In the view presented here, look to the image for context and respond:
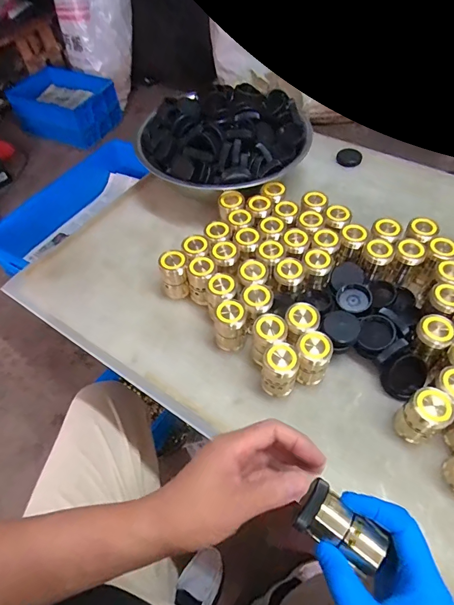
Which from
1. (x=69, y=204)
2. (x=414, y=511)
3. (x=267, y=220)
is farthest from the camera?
(x=69, y=204)

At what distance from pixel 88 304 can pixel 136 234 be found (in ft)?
0.481

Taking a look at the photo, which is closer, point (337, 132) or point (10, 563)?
point (10, 563)

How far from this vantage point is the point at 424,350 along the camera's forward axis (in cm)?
43.5

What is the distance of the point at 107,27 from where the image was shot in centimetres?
204.5

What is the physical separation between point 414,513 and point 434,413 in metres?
0.098

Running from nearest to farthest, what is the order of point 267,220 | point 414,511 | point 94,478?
1. point 414,511
2. point 267,220
3. point 94,478

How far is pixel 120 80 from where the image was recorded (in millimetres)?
2326

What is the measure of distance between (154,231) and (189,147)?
142mm

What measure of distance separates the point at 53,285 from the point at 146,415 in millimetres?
277

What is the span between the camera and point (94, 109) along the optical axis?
81.04 inches

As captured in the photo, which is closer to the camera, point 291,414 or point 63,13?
point 291,414

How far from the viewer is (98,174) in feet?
3.665

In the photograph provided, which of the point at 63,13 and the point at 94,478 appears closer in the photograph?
the point at 94,478

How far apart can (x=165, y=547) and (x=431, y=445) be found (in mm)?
292

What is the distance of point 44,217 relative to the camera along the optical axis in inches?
39.54

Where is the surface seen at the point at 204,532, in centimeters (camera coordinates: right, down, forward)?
(-1.6, 16.3, 26.8)

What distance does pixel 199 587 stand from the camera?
0.744 meters

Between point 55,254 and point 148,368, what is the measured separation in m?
0.257

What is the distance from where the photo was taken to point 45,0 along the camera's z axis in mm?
2112

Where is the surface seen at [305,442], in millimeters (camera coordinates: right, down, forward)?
(69, 122, 330)

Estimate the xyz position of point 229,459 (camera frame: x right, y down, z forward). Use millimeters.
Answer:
(2, 127, 304)

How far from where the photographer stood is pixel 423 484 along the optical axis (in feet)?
1.242
